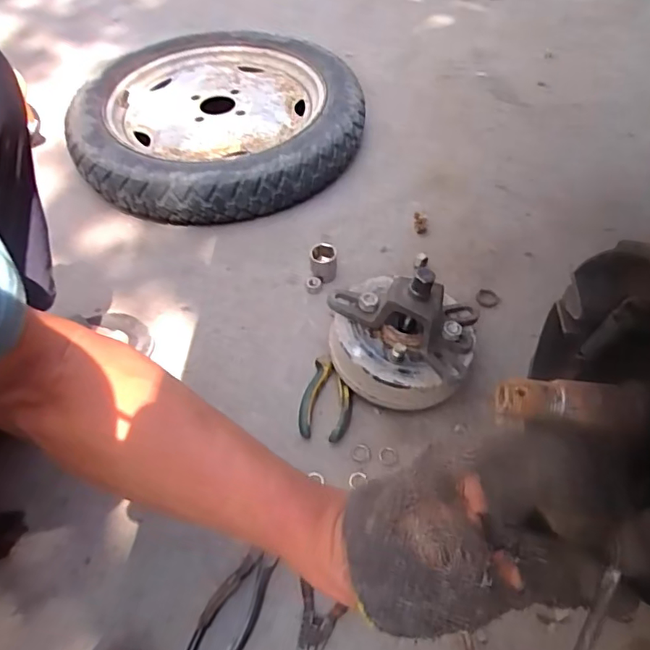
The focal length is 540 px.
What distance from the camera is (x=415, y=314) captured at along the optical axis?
57.9 cm

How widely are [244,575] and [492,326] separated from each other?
429 millimetres

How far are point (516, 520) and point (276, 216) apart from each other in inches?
26.42

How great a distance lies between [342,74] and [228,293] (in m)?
0.491

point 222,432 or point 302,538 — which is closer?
point 302,538

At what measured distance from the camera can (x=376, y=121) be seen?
0.957 m

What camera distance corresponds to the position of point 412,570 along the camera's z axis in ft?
0.822

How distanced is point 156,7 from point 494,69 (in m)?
0.872

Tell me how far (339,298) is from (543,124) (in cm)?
65.1

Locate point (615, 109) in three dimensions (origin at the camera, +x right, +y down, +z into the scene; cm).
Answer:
(55.3, -41.0, 102.1)

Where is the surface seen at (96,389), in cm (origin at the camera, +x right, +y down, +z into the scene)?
(-14.4, 4.0, 33.9)

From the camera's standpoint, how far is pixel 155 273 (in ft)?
2.587

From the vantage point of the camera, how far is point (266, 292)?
75.8 cm

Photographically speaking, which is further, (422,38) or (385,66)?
(422,38)

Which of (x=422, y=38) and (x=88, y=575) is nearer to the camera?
(x=88, y=575)

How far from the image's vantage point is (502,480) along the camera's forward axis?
24.0 centimetres

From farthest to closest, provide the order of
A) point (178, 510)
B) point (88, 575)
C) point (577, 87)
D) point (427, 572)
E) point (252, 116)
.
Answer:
1. point (577, 87)
2. point (252, 116)
3. point (88, 575)
4. point (178, 510)
5. point (427, 572)

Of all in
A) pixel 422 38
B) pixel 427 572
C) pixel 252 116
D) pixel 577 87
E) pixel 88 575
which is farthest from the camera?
pixel 422 38

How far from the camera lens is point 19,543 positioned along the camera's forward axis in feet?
1.810

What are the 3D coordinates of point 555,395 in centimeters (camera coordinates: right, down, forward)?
(10.8, 3.3, 25.1)

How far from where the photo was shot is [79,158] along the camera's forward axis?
85.0cm

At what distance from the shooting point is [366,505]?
0.283 m

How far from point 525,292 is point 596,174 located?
0.323m
